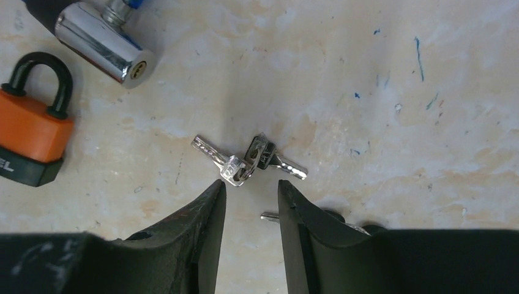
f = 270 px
Q: If the photo were cut vertically halfway between the lock at [37, 125] and the thin metal key at [235, 168], would the lock at [37, 125] be on the right or left piece?
[A] left [B] right
A: A
Q: If your gaze crosses the photo side to side and lands on the lock at [37, 125] earlier than the thin metal key at [235, 168], which edge is it heading toward, left or right?
[A] left [B] right
A: B
